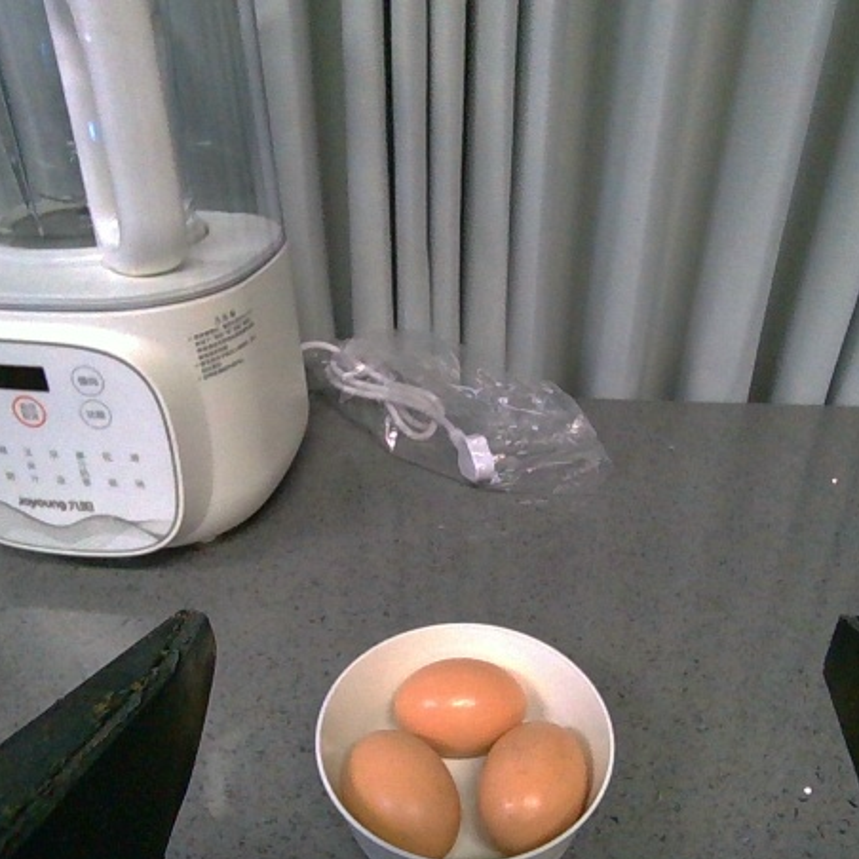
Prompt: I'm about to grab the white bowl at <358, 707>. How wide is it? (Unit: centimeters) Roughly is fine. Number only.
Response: 12

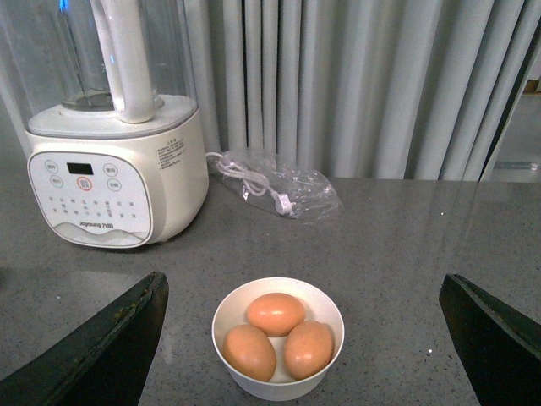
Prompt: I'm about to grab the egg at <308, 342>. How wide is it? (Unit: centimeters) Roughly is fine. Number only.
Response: 4

